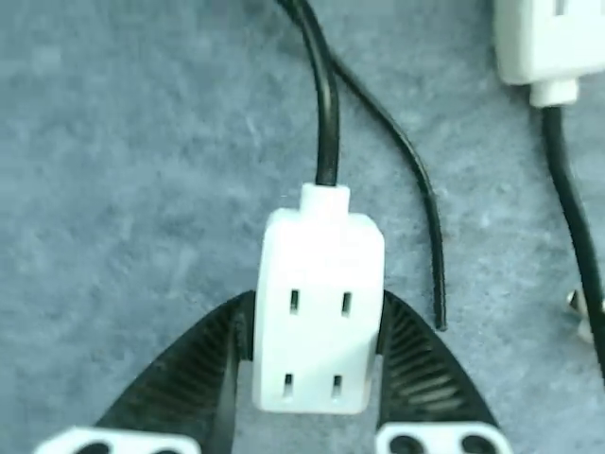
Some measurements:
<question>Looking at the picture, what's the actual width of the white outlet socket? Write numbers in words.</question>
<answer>Three centimetres.</answer>
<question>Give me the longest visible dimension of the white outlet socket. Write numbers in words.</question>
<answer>Six centimetres.</answer>
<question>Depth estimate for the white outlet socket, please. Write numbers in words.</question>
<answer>Eleven centimetres.</answer>
